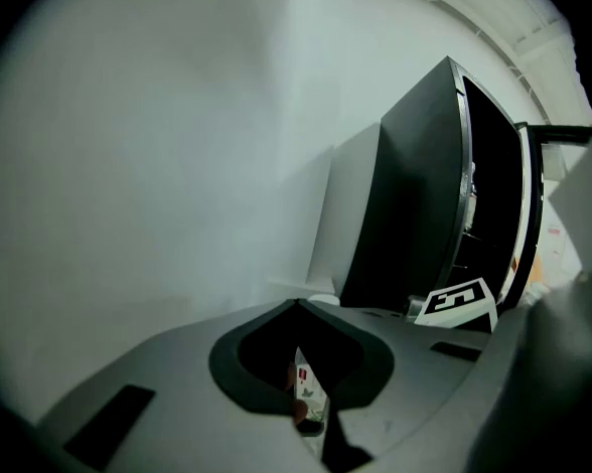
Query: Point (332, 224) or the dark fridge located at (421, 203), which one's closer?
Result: The dark fridge located at (421, 203).
